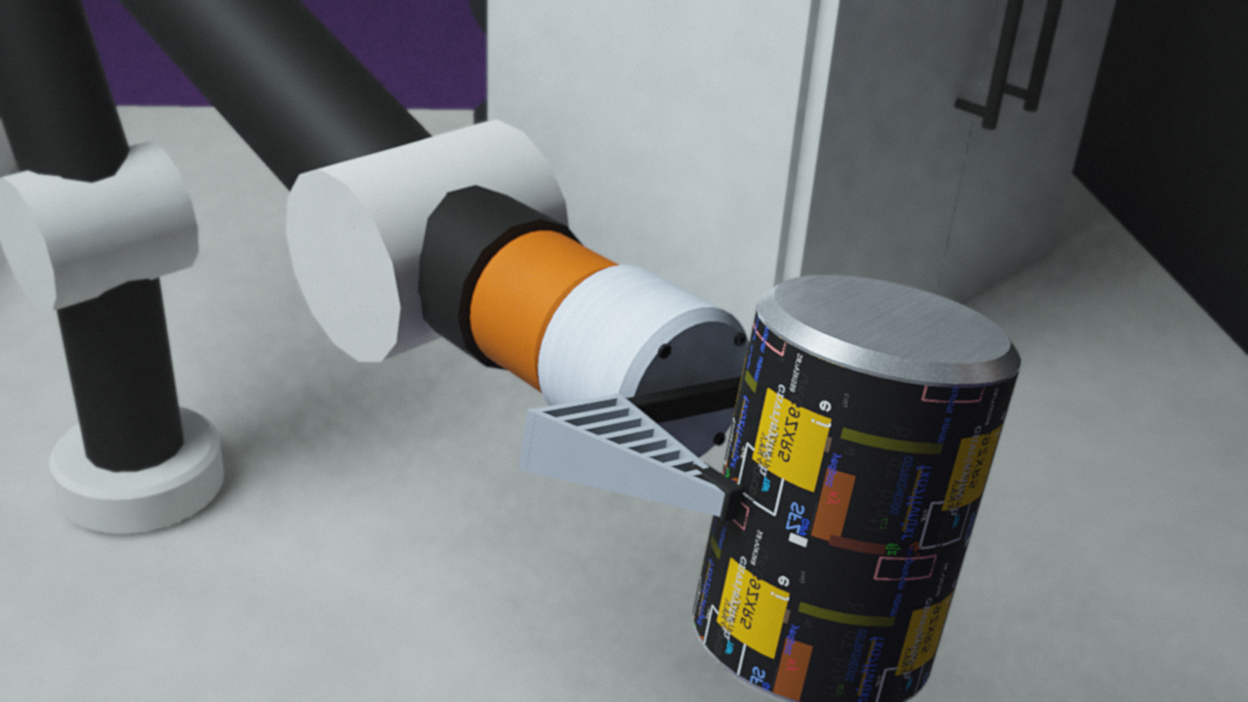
1. Distance, the can seen at 851,487 to the surface at 1062,238?
1) 1.006 m 2) 0.646 m 3) 1.567 m 4) 0.415 m
1
2. Distance, the surface at 842,100 to the surface at 1033,587?
1) 0.239 m 2) 0.485 m 3) 0.341 m
3
3. Distance, the surface at 318,153 to the surface at 281,198?
1) 0.359 m 2) 0.750 m
2
4. Distance, the surface at 965,199 to the surface at 217,267?
1) 1.294 m 2) 0.635 m 3) 0.312 m
2
